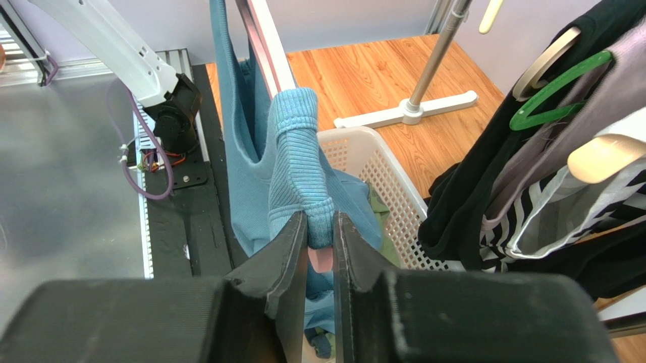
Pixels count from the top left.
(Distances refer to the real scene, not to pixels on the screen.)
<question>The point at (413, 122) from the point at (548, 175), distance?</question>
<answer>Around 438 mm.</answer>
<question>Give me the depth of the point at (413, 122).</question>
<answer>Close to 735 mm.</answer>
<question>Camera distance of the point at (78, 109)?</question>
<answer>Approximately 666 mm.</answer>
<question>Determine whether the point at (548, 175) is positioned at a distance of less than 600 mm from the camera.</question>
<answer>Yes</answer>
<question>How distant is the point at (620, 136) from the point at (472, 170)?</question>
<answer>Estimated: 126 mm.</answer>
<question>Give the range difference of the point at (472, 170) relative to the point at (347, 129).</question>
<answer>That's about -244 mm.</answer>
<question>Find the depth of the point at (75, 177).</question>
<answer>I'd estimate 579 mm.</answer>
